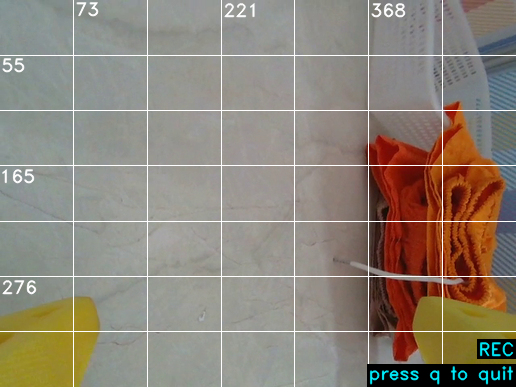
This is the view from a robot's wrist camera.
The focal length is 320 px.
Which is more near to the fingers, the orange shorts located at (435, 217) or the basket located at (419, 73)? the orange shorts
